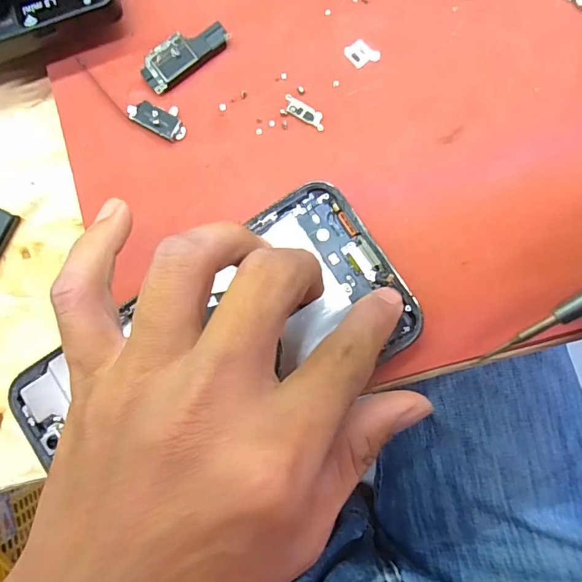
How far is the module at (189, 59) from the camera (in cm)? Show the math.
Opposite edges: (145, 82), (222, 24)
Physical size ≈ 4.2 cm
Size in pixels = √((222 − 145)² + (82 − 24)²) = 96 px
Focal length ≈ 440 px
Distance from the camera = focal length × physical size / size in pixels = 440 × 4.2 / 96 = 19.2 cm
